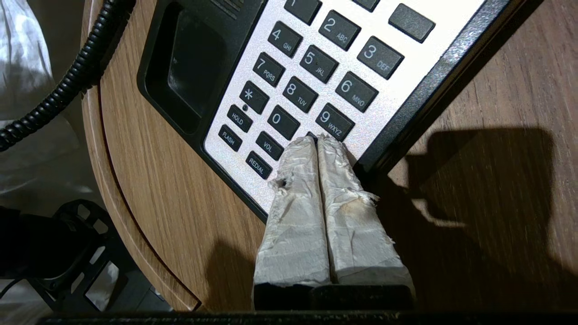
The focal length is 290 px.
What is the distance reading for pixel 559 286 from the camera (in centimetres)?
12.2

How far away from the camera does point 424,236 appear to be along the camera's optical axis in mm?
146

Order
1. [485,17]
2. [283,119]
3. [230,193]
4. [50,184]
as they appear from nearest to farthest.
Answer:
[485,17], [283,119], [230,193], [50,184]

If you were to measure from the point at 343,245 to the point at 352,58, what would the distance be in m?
0.077

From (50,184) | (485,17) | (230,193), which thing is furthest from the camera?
(50,184)

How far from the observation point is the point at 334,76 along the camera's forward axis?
0.120 metres

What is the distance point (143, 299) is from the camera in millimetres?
414

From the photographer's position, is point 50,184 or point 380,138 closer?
point 380,138

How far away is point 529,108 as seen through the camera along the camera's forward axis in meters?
0.120

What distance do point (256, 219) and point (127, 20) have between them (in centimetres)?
17.9

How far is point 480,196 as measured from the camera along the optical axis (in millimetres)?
132

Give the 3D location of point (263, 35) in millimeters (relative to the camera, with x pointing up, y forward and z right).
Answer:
(60, 134, -12)

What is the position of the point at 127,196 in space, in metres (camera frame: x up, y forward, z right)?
(-0.028, 0.250, -0.140)

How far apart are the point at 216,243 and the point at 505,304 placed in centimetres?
17.3

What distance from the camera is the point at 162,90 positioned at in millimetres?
188

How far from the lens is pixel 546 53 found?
11.5 centimetres

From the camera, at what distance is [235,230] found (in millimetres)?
204

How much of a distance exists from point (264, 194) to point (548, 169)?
0.414 ft

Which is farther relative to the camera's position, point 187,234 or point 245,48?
point 187,234

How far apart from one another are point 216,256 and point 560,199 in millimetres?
198

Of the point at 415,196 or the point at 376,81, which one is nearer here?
the point at 376,81

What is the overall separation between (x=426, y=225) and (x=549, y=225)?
0.157ft

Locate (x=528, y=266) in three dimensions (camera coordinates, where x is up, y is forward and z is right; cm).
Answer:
(-4.5, 12.6, 10.5)
